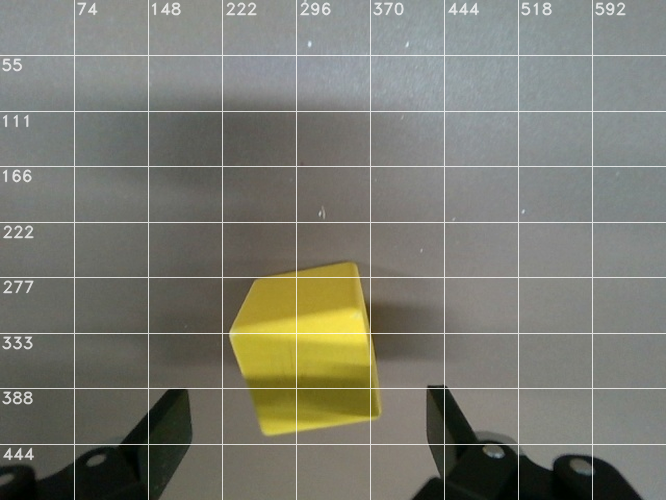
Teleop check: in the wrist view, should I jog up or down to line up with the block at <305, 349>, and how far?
2.7 centimeters up
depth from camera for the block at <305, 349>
about 14.3 centimeters
